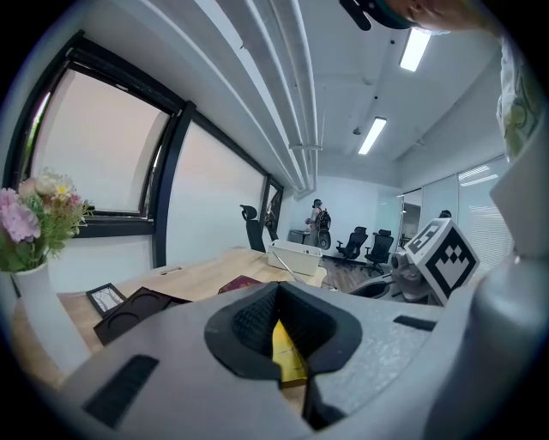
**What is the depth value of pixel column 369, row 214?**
Maybe 11.1 feet.

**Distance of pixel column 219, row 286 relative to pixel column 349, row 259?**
Best guess: 12.6 feet.

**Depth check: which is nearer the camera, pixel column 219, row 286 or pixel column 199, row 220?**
The closer one is pixel column 219, row 286.

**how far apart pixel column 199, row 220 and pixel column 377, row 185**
Around 15.0 feet.

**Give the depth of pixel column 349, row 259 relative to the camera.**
Estimated at 11.1 feet.

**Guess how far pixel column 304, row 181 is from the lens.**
About 10.5 feet.

